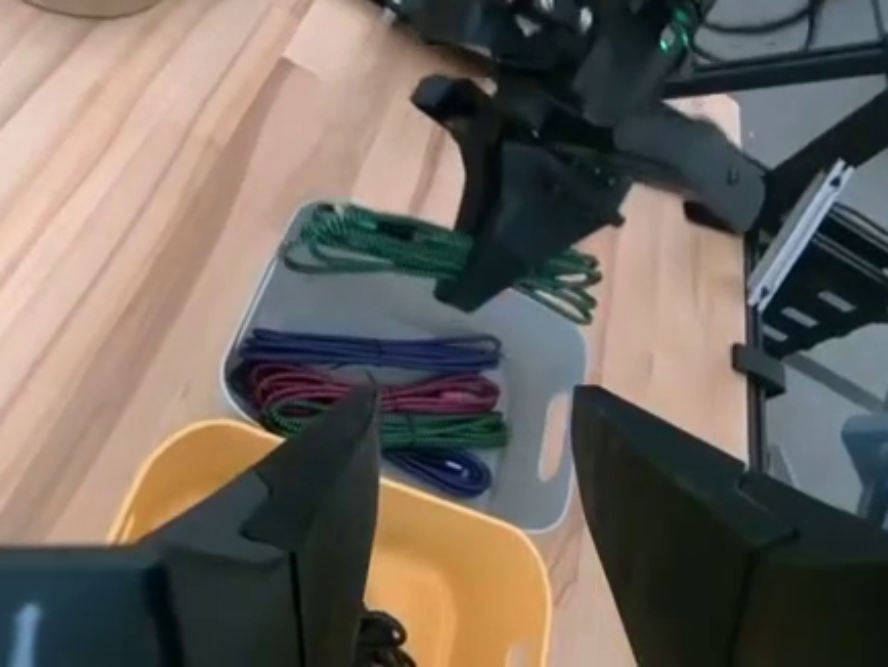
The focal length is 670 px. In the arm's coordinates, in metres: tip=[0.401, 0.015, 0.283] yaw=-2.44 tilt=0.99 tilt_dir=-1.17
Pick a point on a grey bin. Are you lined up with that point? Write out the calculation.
Grey bin: at (377, 305)
Going straight down, the gripper lands at: (210, 626)
Gap right in the image: about 0.074 m
Gap up in the image: about 0.196 m
Image right, in the arm's axes = (cos(yaw), sin(yaw)) = (cos(-2.44), sin(-2.44)) = (-0.764, -0.645)
Image up, in the arm's axes = (-sin(yaw), cos(yaw)) = (0.645, -0.764)
Move = gap right * image right + gap up * image up = 0.074 * (-0.764, -0.645) + 0.196 * (0.645, -0.764) = (0.070, -0.197) m
New position = tip + move = (0.401, 0.015) + (0.070, -0.197) = (0.471, -0.182) m
Length of the move = sqrt(0.070^2 + (-0.197)^2) = 0.209 m
Lined up (within 0.02 m)? 0.209 >= 0.02, so no
